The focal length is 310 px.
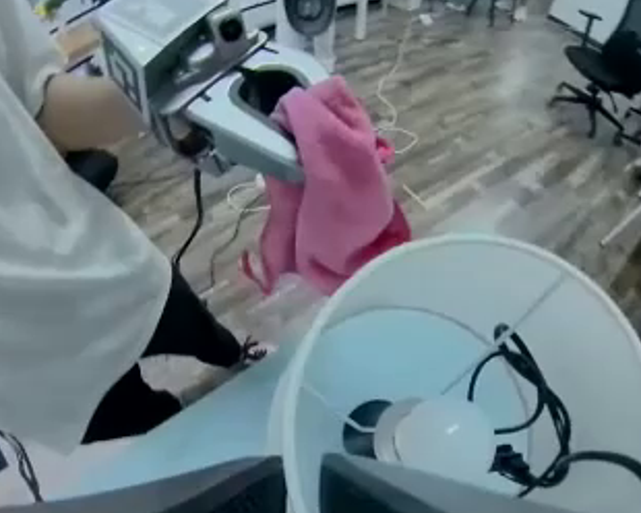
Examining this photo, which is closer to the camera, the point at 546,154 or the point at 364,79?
the point at 546,154

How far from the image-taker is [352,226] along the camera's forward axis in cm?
18.5

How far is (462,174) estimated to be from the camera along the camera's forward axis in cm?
160.0

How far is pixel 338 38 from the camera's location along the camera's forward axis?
253.3 centimetres

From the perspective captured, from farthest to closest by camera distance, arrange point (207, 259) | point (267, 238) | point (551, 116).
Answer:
1. point (551, 116)
2. point (207, 259)
3. point (267, 238)

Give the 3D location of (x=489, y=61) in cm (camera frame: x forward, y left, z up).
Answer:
(229.5, -142.0, 168.5)

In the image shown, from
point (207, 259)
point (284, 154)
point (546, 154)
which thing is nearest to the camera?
point (284, 154)

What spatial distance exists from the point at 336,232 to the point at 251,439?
0.329 m

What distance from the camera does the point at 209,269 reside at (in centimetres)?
141.6

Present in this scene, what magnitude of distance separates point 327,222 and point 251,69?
4.90 inches

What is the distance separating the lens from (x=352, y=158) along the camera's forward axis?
0.156m

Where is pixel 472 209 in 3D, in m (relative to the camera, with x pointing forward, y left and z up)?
(1.475, -0.754, 0.242)

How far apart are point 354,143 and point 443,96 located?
7.479 ft

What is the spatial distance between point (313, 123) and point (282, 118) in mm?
36

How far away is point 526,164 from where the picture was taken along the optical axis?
1638mm

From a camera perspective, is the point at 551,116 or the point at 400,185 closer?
the point at 400,185

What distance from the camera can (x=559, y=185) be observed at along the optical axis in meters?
1.553

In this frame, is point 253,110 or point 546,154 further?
point 546,154

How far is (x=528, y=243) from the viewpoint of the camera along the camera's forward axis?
1.359 metres

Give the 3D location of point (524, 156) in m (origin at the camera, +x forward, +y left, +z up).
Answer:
(1.674, -1.215, 0.624)

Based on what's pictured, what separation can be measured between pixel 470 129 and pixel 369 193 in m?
2.016

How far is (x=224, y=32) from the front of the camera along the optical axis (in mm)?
184

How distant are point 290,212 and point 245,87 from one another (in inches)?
3.76
